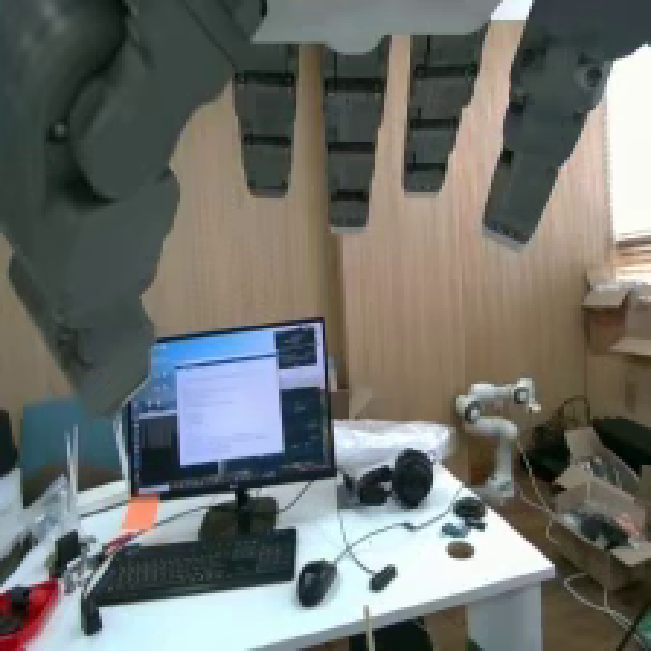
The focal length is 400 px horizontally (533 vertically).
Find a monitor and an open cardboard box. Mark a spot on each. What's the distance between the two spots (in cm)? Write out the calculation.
Monitor: pixel (233, 414), depth: about 106.6 cm
Open cardboard box: pixel (585, 446), depth: about 242.0 cm
Gap across the image: about 186.4 cm
Depth gap = 242.0 - 106.6 = 135.4 cm
Straight-line distance = sqrt(gap across the image^2 + depth gap^2) = sqrt(186.4^2 + 135.4^2) = 230.4 cm
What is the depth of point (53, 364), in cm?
255.2
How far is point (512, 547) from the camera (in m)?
0.861
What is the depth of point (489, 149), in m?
2.884
